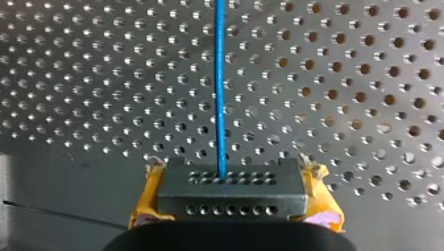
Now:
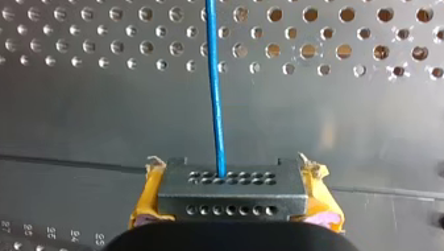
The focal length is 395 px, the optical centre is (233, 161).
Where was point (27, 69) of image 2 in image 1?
[127, 160]
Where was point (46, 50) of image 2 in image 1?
[145, 149]
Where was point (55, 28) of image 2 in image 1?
[154, 134]
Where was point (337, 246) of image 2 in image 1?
on the gripper
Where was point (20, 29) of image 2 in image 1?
[125, 130]
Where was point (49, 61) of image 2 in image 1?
[145, 156]
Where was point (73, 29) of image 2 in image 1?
[167, 136]
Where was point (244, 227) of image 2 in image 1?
on the gripper
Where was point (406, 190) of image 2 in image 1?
out of view
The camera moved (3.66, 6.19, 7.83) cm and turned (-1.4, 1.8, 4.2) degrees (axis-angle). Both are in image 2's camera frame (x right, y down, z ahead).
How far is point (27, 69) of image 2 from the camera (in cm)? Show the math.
In image 1: (127, 160)
Lens distortion: small
Without the rotation = (127, 160) rotated by (1.4, -1.8, -4.2) degrees = (113, 159)
Parallax in y = 159 − 69 = 90 px
Pixels from centre = 159 − 161 = -2 px
Depth = (focal length × move down − pixels from centre × move ahead) / parallax = (395 × 6.19 − (-2) × 7.83) / 90 = (2445.05 − (-15.66)) / 90 = 2460.71 / 90 = 27.3 cm
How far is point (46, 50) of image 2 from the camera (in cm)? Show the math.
In image 1: (145, 149)
Lens distortion: small
Without the rotation = (145, 149) rotated by (1.4, -1.8, -4.2) degrees = (131, 146)
Parallax in y = 146 − 50 = 96 px
Pixels from centre = 146 − 161 = -15 px
Depth = (focal length × move down − pixels from centre × move ahead) / parallax = (395 × 6.19 − (-15) × 7.83) / 96 = (2445.05 − (-117.45)) / 96 = 2562.5 / 96 = 26.7 cm
